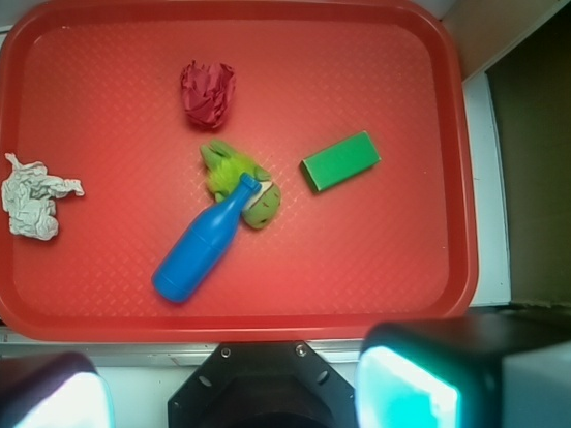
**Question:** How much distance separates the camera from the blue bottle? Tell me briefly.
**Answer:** Close to 24.7 centimeters.

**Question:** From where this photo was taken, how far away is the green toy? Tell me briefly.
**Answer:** 24.6 centimeters or so.

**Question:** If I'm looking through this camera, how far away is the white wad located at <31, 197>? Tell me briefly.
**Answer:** Estimated at 26.5 centimeters.

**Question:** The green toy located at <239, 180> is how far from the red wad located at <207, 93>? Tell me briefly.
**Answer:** Looks like 7.2 centimeters.

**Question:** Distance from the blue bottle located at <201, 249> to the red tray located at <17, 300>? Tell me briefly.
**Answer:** Straight line: 16.1 centimeters.

